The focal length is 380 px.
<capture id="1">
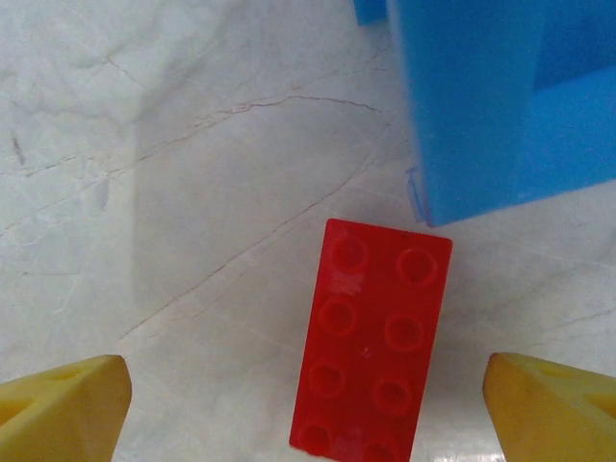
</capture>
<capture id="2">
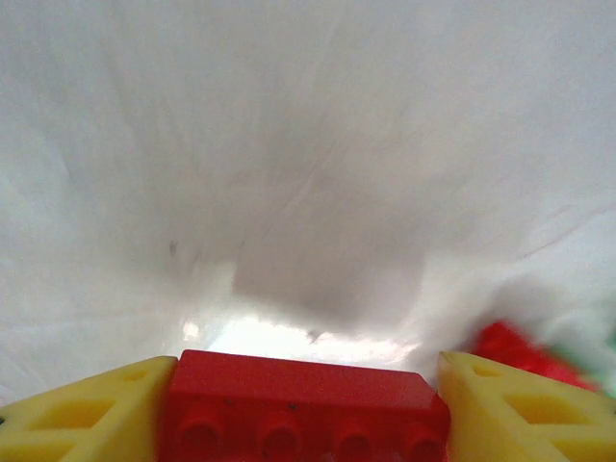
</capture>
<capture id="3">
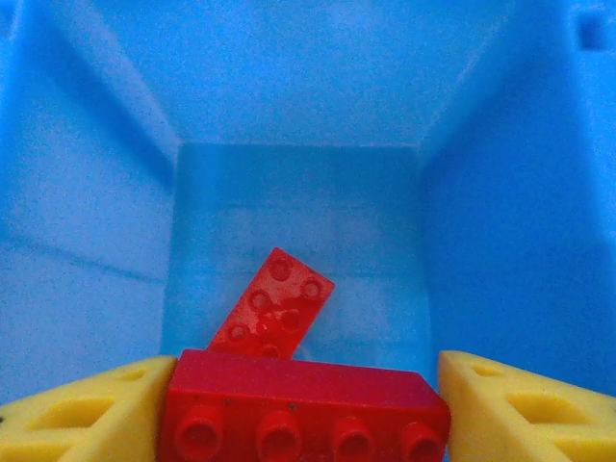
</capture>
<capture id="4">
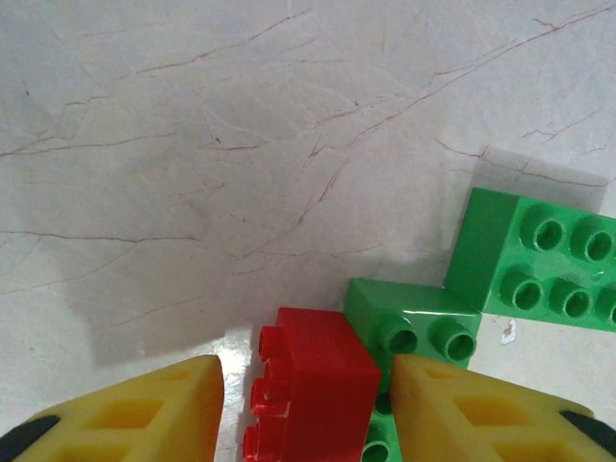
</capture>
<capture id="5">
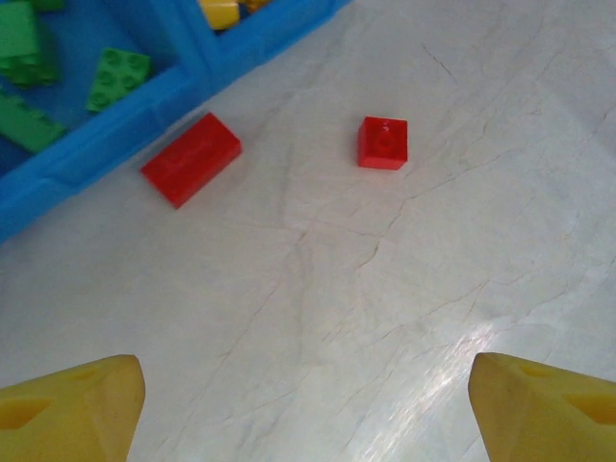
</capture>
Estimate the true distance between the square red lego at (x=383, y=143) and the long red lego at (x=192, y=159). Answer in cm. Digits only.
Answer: 13.4
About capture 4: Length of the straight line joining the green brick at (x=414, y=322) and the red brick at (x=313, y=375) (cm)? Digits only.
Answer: 3.2
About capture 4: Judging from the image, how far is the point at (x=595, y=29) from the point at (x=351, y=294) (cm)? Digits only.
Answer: 10.2
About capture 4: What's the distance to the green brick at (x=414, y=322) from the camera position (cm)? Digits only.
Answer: 9.6
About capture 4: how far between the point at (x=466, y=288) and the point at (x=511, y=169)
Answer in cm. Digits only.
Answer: 3.8
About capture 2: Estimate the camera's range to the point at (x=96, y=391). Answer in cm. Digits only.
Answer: 7.1
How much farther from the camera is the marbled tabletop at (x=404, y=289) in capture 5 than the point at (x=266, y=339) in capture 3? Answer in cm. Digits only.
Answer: 11.6
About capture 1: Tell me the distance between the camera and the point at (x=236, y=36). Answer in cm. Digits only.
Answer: 12.1
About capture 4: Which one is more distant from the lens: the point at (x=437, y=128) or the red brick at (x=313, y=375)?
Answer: point at (x=437, y=128)
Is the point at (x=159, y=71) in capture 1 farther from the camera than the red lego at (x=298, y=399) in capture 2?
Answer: Yes
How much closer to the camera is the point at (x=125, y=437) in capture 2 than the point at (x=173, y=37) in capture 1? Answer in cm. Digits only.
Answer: 6.1
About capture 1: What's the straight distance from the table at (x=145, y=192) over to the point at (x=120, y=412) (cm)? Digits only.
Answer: 7.1
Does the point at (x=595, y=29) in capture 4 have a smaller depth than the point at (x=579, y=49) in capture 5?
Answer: Yes
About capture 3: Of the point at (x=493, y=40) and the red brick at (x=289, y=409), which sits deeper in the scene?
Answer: point at (x=493, y=40)
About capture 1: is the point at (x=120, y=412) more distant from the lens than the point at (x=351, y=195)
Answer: No
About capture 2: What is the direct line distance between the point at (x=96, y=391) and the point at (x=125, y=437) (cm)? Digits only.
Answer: 1.2
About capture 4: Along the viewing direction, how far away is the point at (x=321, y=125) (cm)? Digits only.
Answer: 9.8
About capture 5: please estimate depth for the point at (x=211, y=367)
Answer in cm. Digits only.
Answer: 24.9
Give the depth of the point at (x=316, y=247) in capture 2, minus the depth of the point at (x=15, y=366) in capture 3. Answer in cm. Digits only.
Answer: 4.4
